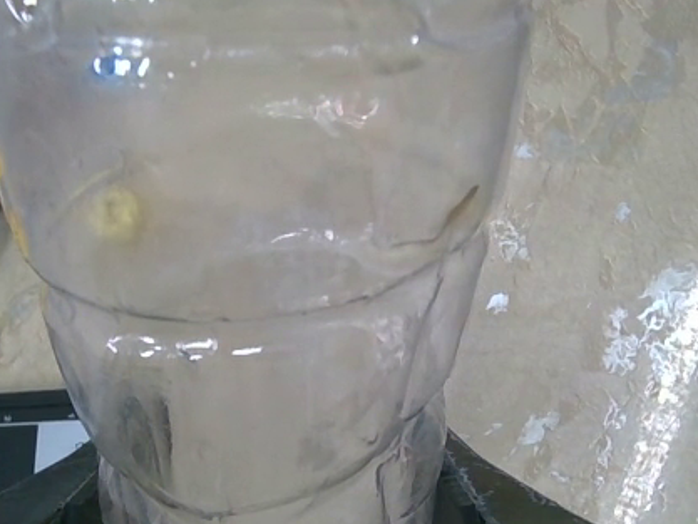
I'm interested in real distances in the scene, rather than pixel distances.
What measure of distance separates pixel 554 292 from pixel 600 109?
94 millimetres

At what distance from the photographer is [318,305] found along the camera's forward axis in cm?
6.5

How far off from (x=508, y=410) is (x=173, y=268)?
0.249 metres

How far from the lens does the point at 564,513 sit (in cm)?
8.3

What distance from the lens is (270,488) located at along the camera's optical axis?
70mm

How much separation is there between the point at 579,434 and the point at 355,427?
0.235 m

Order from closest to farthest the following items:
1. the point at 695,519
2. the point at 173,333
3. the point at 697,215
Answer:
1. the point at 173,333
2. the point at 695,519
3. the point at 697,215

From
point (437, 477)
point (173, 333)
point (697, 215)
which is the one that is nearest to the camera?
point (173, 333)

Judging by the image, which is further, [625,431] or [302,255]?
[625,431]

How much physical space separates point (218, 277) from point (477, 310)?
253mm

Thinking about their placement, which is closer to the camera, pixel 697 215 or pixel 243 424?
pixel 243 424

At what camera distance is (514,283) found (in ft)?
0.999

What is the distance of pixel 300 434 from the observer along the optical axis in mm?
68

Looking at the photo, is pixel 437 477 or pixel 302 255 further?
pixel 437 477

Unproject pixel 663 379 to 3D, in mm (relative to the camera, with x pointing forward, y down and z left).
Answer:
(279, 50, -134)

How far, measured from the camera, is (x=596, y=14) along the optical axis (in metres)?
0.341

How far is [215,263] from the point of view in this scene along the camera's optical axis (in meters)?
0.062

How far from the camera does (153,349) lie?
0.207 ft

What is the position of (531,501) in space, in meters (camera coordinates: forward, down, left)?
(0.087, 0.032, -0.025)

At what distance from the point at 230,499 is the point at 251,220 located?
0.102ft

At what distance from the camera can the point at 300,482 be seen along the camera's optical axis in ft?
0.233

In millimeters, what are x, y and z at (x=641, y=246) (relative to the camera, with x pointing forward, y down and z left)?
(300, -6, -132)
